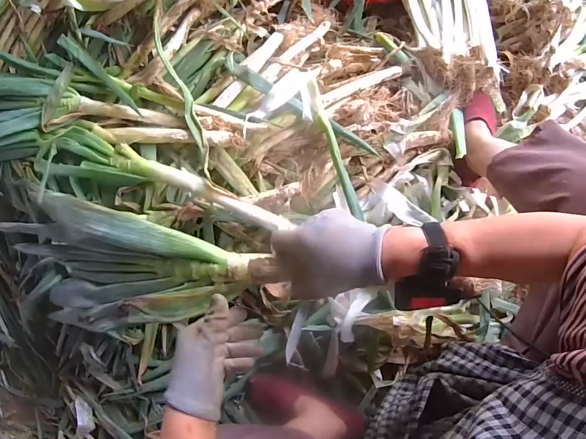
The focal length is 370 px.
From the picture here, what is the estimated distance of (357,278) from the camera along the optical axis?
368 millimetres

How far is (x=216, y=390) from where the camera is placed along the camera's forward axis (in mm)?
342

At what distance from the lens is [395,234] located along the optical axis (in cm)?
37.2

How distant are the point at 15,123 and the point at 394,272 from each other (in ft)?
2.56

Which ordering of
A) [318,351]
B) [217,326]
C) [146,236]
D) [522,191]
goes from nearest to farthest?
[217,326] → [146,236] → [522,191] → [318,351]

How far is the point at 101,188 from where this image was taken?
65.8cm

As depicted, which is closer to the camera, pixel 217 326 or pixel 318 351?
pixel 217 326

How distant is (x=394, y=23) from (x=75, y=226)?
89.8 cm

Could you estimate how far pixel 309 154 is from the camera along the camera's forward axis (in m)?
0.72

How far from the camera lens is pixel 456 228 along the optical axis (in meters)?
0.34

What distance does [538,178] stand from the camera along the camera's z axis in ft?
1.53

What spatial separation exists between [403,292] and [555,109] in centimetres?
74.2

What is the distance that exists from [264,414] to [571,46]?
1.22m

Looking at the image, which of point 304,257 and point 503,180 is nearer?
point 304,257

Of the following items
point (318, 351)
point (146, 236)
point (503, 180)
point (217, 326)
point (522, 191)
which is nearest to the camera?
point (217, 326)

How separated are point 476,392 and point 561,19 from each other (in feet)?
2.90

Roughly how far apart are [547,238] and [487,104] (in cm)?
60.2

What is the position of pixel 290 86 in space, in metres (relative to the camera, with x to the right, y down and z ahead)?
(-0.008, -0.254, 0.684)

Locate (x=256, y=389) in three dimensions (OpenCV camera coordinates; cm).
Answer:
(-8.5, 38.1, 76.7)

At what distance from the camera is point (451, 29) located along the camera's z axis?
2.507 ft

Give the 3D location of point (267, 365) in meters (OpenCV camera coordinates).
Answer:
(-0.059, 0.319, 0.767)

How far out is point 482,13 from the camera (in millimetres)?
755
